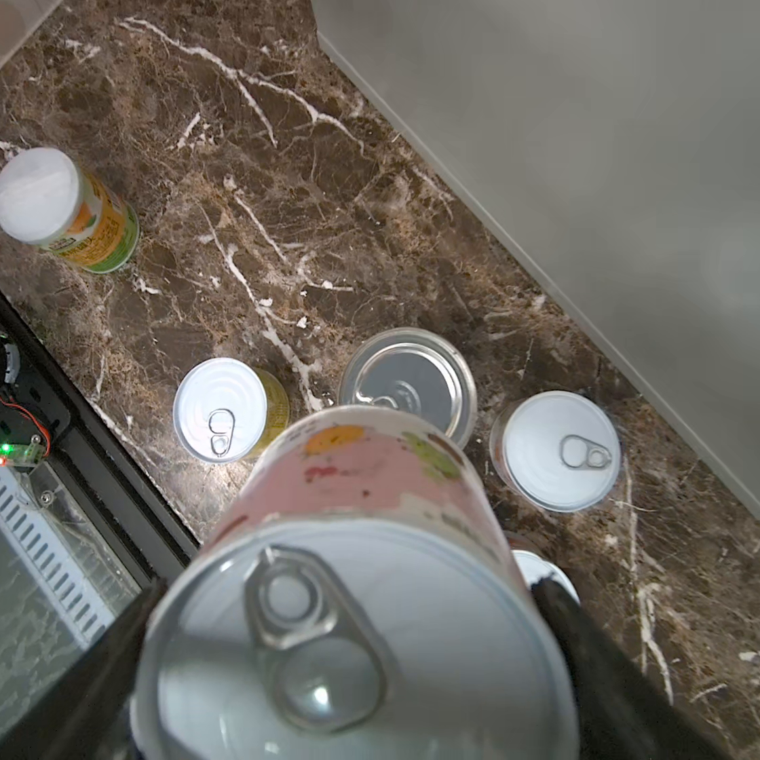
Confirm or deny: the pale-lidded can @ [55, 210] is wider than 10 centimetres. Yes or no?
No.

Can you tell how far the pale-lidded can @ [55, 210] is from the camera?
About 0.363 metres from the camera.

